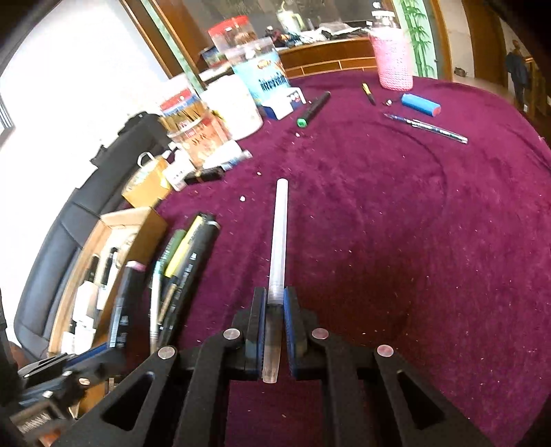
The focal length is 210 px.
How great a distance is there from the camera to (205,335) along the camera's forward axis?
6.22 inches

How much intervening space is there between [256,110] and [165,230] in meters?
0.262

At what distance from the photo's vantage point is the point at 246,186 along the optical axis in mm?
256

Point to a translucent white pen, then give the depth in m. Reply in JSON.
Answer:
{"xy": [280, 233], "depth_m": 0.140}

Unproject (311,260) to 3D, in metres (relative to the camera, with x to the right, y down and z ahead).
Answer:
(0.031, 0.019, 0.166)

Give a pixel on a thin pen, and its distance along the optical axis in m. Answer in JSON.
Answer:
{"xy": [426, 127], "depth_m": 0.204}

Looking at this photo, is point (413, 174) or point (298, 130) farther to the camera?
point (298, 130)

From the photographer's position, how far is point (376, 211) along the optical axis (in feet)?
0.553

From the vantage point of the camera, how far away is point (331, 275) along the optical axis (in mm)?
153

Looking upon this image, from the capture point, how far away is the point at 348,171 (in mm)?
210

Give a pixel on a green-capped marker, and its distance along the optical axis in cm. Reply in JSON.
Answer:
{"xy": [311, 110], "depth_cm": 31.1}

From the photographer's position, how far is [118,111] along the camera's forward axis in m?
1.019

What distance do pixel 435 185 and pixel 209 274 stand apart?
9.52 inches

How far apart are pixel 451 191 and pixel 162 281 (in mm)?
307

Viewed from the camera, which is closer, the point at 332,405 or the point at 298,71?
the point at 332,405

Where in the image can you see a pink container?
(393,58)

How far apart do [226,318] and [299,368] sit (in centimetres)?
10.9

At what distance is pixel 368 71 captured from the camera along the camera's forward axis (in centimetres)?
38.9

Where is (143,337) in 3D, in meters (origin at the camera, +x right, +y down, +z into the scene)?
(-0.137, 0.108, 0.175)

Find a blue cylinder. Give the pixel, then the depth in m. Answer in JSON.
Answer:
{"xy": [420, 104], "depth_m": 0.228}

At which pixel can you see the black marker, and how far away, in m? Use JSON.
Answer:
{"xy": [125, 303], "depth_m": 0.120}

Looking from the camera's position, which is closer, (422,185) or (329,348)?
(329,348)

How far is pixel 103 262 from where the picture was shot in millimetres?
286
